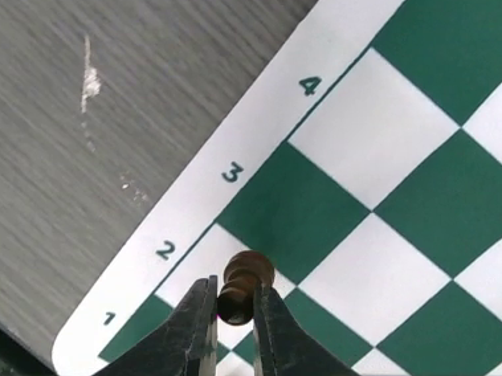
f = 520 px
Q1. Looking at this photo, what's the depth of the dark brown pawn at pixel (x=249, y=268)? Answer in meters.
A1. About 0.165 m

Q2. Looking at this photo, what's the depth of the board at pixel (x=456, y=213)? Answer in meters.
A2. About 0.165 m

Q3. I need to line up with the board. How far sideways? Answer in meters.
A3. 0.070 m right

